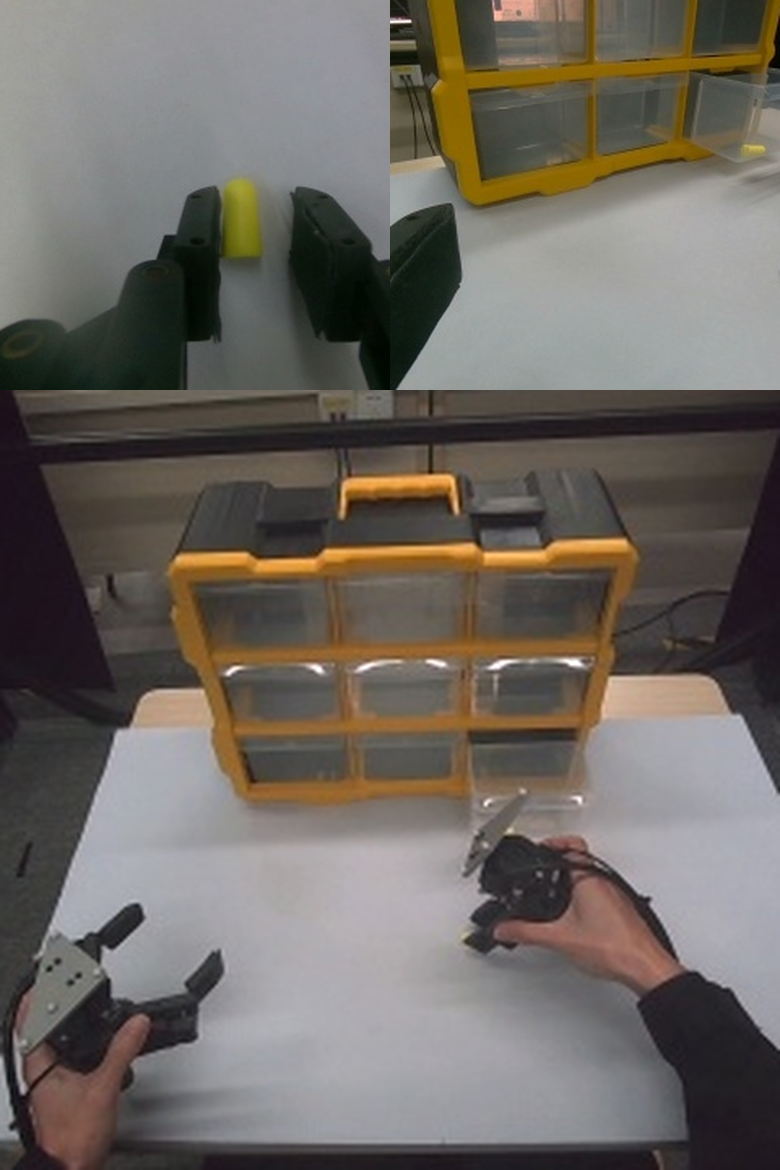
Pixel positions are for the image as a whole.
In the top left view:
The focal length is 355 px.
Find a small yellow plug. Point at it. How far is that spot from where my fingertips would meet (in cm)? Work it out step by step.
Where the fingertips would meet: at (253, 215), depth ≈ 11.2 cm
Small yellow plug: at (239, 219), depth ≈ 9.7 cm
Ahead = object depth - fingertip depth = 9.7 - 11.2 = -1.5 cm
Right of the fingertips ≈ -0.5 cm
Down from the fingertips ≈ 0.1 cm
Total distance = sqrt(ahead^2 + right^2 + down^2) = sqrt((-1.5)^2 + (-0.5)^2 + 0.1^2) = 1.6 cm
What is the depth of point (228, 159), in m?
0.119
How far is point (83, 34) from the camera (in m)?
0.131
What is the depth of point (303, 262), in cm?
8.6
